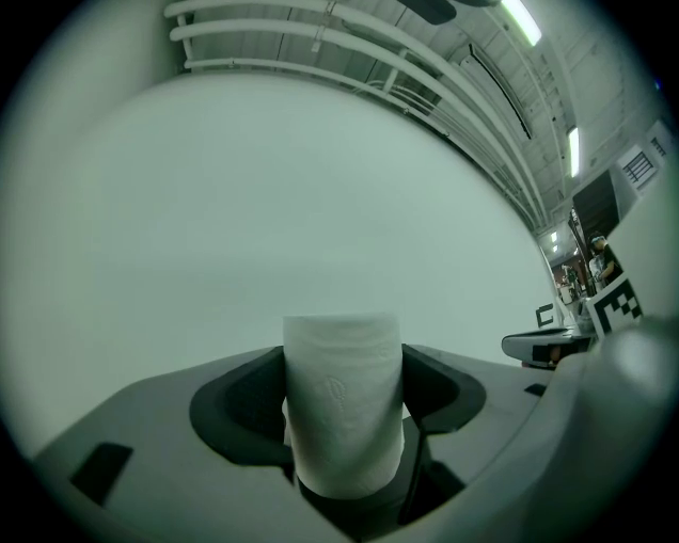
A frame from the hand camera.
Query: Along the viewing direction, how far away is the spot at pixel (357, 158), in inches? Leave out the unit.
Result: 12.1
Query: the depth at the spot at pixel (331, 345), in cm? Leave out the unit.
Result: 6.8
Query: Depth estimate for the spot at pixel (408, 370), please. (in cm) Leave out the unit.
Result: 7.2
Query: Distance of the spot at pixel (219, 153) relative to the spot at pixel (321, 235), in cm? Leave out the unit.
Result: 23.4
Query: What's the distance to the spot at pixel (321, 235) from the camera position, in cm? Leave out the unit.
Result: 20.2
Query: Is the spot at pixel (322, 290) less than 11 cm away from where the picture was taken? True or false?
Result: False
